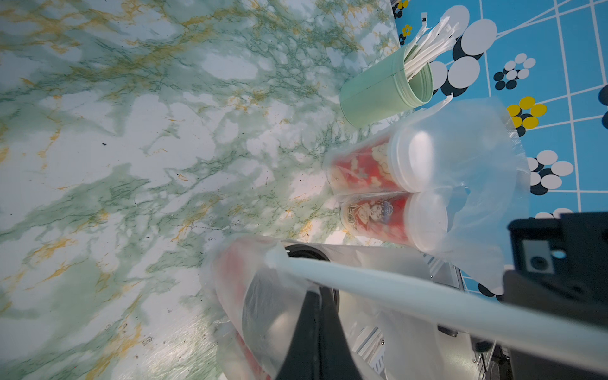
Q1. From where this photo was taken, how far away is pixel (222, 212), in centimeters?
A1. 31 centimeters

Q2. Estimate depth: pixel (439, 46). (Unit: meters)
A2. 0.37 meters

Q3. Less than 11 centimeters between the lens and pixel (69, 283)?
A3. nope

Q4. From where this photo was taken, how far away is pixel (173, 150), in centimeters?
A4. 28 centimeters

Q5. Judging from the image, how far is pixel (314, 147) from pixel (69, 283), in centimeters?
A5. 36 centimeters

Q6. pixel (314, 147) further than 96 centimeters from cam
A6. nope

